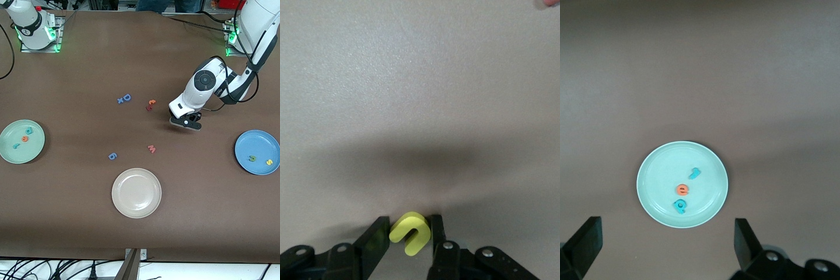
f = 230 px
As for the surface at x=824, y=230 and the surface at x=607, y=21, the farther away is the surface at x=824, y=230.
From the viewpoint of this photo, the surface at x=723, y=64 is 476mm away.
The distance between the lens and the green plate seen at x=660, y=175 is 500mm.
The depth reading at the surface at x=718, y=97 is 486mm.
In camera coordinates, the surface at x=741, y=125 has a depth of 499mm.
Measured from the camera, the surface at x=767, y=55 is 480mm away.
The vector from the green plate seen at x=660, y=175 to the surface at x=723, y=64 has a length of 275mm.
